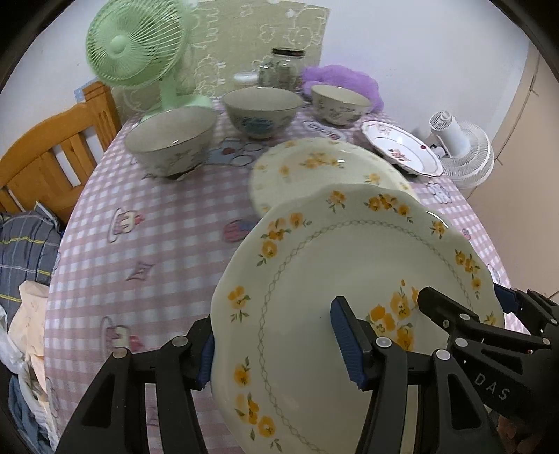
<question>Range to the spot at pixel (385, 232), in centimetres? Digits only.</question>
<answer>14.9</answer>
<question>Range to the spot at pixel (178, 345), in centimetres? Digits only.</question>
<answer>7.1</answer>
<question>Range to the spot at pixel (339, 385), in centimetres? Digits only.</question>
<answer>9.7</answer>
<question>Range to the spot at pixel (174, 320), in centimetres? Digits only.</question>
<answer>16.2</answer>
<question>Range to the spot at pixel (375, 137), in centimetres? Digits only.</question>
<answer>35.5</answer>
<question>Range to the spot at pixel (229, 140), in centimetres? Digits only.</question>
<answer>31.3</answer>
